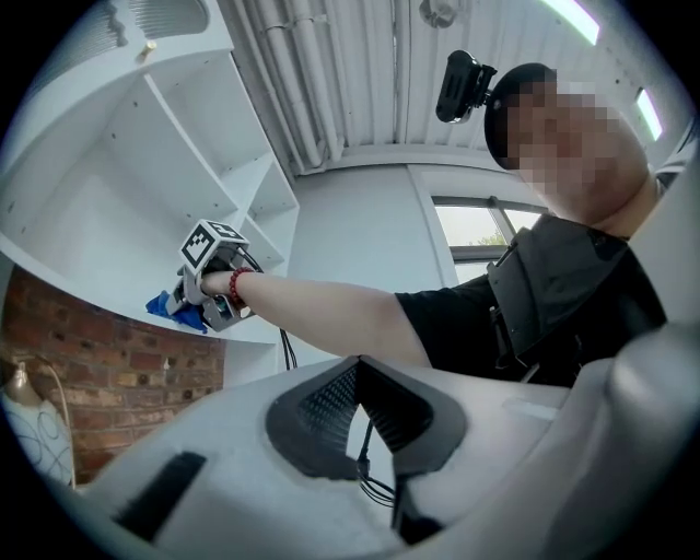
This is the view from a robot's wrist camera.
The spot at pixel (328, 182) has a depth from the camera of one hundred thirty-three centimetres.
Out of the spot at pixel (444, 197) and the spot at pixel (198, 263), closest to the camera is the spot at pixel (198, 263).
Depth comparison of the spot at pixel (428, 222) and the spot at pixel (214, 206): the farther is the spot at pixel (428, 222).
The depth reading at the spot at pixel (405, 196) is one hundred seventeen centimetres.
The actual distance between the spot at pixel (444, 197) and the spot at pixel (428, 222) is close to seventy-seven centimetres.
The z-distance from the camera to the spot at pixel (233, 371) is fifty-one centimetres.
